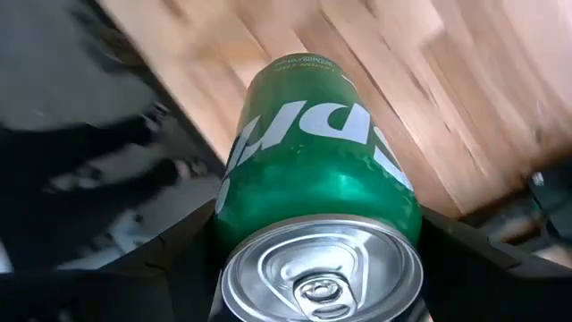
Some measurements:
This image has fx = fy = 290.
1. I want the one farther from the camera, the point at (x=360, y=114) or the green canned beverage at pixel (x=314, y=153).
point at (x=360, y=114)
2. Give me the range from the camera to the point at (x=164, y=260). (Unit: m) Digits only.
0.062
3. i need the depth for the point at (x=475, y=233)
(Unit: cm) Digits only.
7.8
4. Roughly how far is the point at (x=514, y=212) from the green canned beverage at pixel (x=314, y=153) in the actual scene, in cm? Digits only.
35.5
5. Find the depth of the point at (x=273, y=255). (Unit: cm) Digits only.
7.7
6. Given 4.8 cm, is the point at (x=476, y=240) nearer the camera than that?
Nope.
